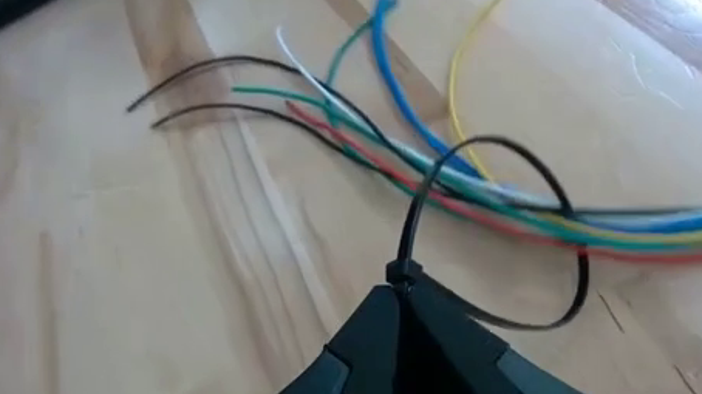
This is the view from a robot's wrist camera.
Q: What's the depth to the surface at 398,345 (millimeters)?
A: 77
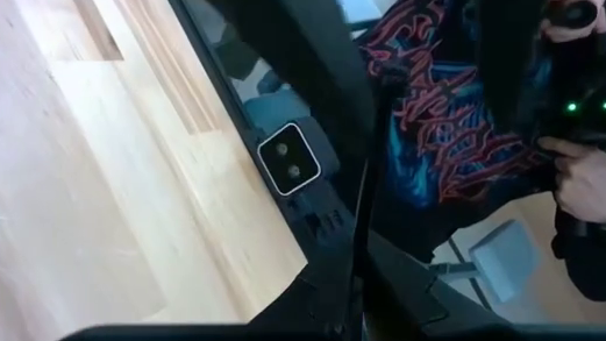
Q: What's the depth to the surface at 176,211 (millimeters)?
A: 243
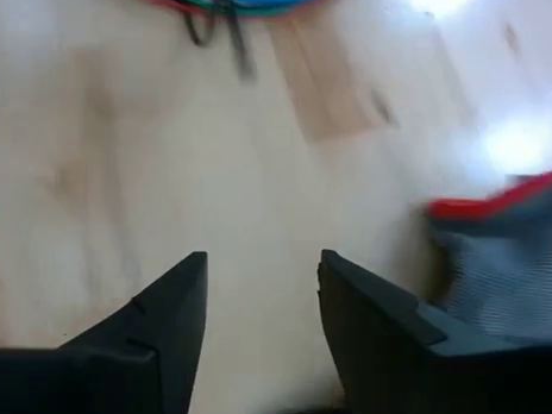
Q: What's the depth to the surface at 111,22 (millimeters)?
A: 169
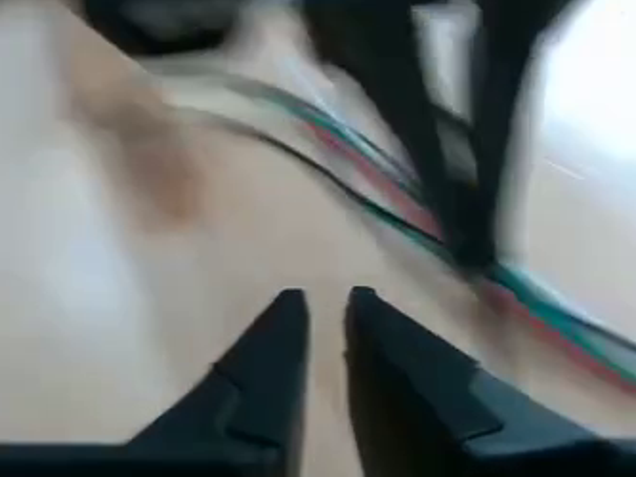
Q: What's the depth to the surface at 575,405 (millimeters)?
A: 211
